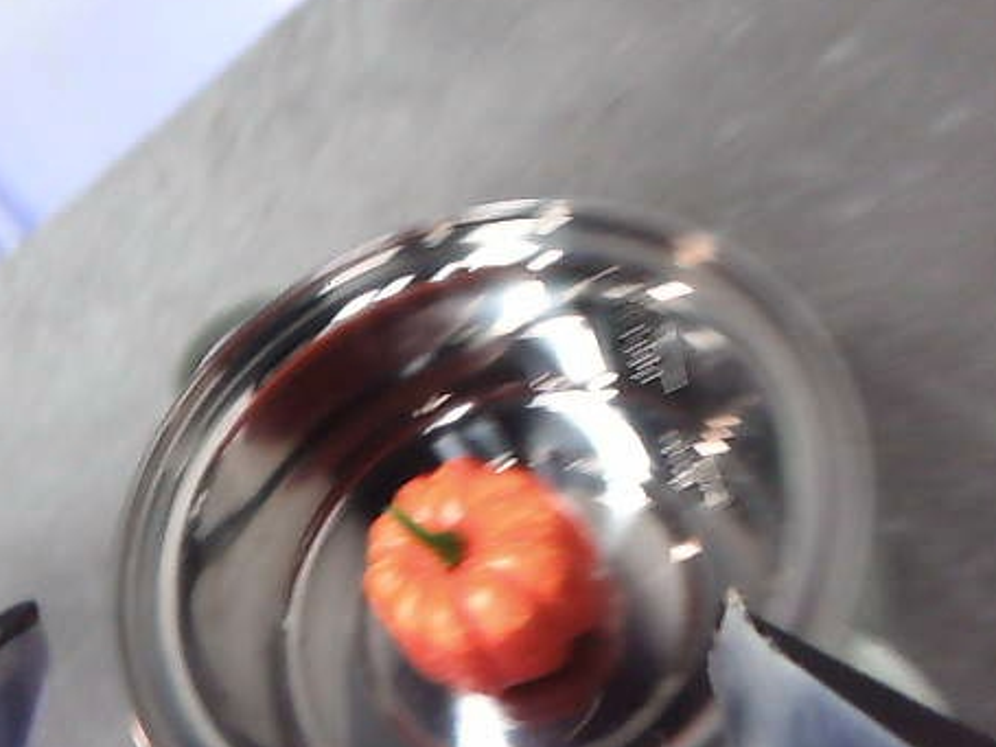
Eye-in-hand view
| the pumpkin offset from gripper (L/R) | Right 3.3 cm. |
